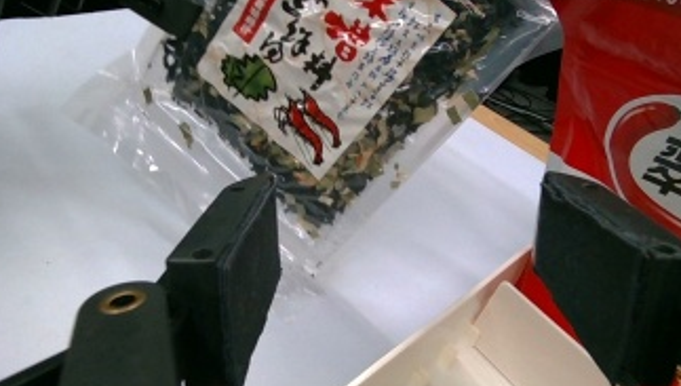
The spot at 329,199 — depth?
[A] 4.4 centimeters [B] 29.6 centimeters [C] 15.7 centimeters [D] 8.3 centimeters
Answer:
B
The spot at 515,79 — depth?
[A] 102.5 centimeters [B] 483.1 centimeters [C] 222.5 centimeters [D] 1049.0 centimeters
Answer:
C
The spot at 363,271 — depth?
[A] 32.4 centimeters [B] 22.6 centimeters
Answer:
A
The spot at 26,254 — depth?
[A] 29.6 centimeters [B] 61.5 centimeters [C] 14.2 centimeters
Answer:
A
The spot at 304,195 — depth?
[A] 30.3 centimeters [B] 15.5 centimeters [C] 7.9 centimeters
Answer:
A
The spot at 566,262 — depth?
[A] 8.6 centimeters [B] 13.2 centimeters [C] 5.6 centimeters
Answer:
A
